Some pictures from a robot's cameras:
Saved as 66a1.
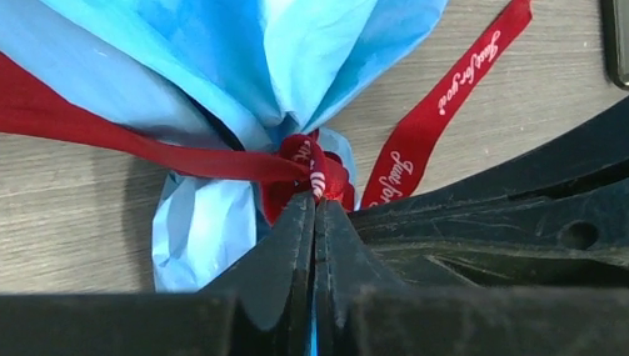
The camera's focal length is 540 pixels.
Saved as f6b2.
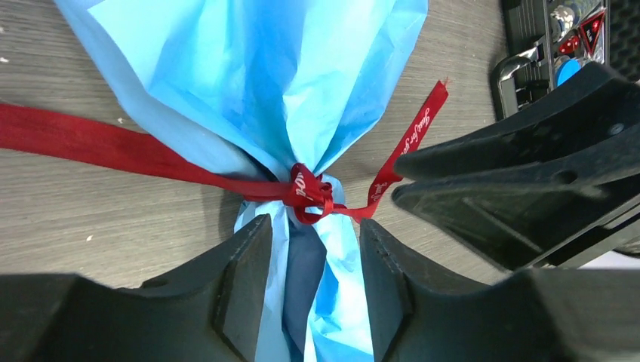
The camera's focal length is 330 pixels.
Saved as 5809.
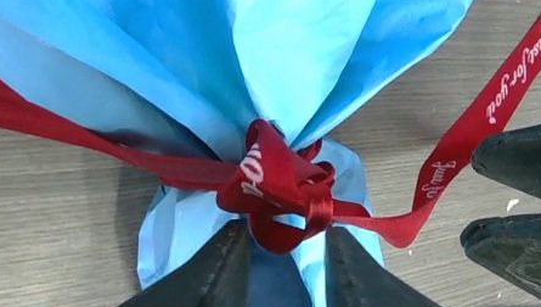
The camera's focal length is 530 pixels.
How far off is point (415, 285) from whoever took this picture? 29.1cm
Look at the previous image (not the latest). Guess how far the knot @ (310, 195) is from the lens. 18.2cm
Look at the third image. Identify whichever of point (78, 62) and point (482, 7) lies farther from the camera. Point (482, 7)
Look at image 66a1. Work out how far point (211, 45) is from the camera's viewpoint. 16.1cm
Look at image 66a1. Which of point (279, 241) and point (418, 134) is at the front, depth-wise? Point (279, 241)
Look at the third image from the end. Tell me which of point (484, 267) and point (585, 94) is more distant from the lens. Point (585, 94)
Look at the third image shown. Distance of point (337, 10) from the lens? 13.1cm
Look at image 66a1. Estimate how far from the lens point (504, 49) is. 36.1cm
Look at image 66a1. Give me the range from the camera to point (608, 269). 14.4cm
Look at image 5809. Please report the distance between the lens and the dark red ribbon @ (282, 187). 12.6cm
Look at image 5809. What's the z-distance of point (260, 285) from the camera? 15.7cm
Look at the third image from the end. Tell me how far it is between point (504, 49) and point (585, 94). 14.2cm
